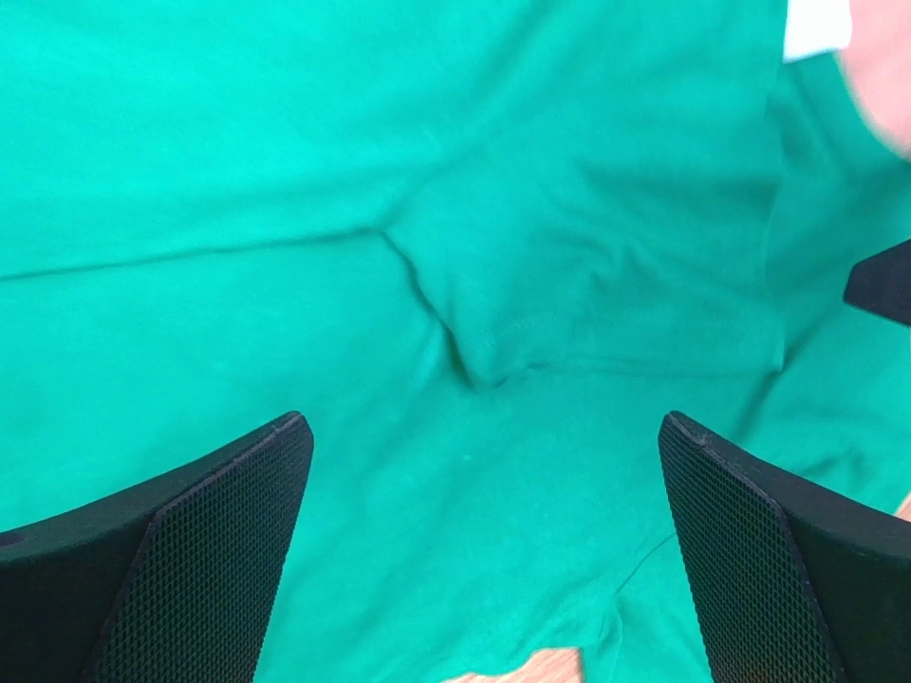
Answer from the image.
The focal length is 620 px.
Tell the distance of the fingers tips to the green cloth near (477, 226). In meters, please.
0.138 meters
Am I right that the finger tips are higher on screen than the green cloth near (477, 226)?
no
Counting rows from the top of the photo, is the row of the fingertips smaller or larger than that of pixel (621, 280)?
larger
